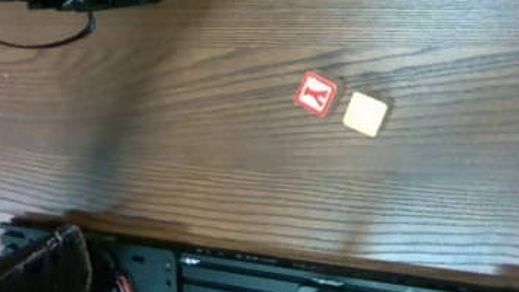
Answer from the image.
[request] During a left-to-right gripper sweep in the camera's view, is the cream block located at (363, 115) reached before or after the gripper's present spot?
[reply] after
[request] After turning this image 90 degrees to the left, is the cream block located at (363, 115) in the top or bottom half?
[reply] top
